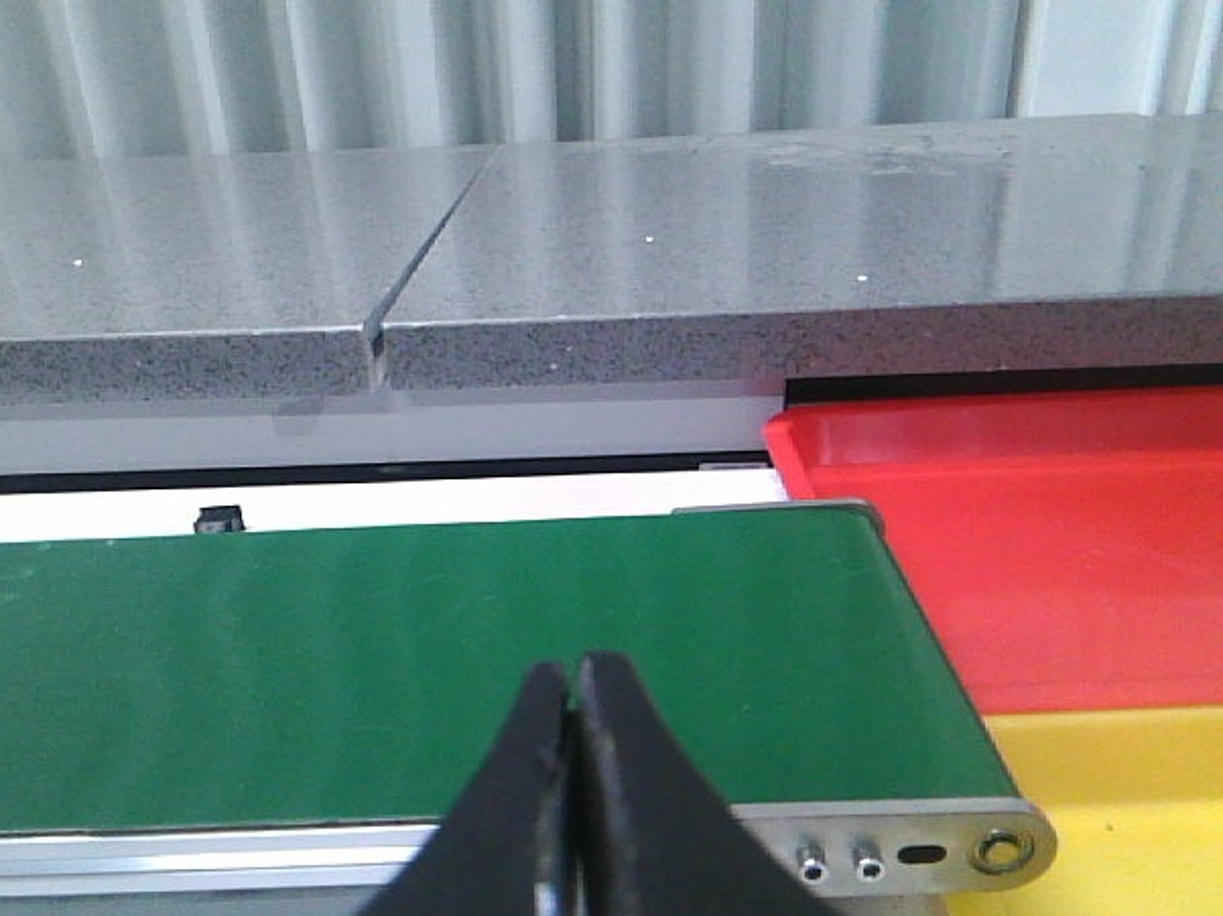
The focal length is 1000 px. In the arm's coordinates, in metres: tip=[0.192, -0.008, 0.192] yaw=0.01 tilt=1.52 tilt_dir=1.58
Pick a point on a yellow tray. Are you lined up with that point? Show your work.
Yellow tray: pixel (1126, 782)
Spot straight below the gripper: below the picture
Gap right in the picture: about 0.175 m
Gap up in the picture: about 0.169 m
Picture right, in the arm's axes = (cos(yaw), sin(yaw)) = (cos(0.01), sin(0.01)) = (1.000, 0.010)
Picture up, in the arm's axes = (-sin(yaw), cos(yaw)) = (-0.010, 1.000)
Move = gap right * picture right + gap up * picture up = 0.175 * (1.000, 0.010) + 0.169 * (-0.010, 1.000) = (0.173, 0.171) m
Goal = tip + move = (0.192, -0.008) + (0.173, 0.171) = (0.365, 0.163) m
Length of the move = sqrt(0.173^2 + 0.171^2) = 0.243 m
Lined up (within 0.02 m)? 0.243 >= 0.02, so no
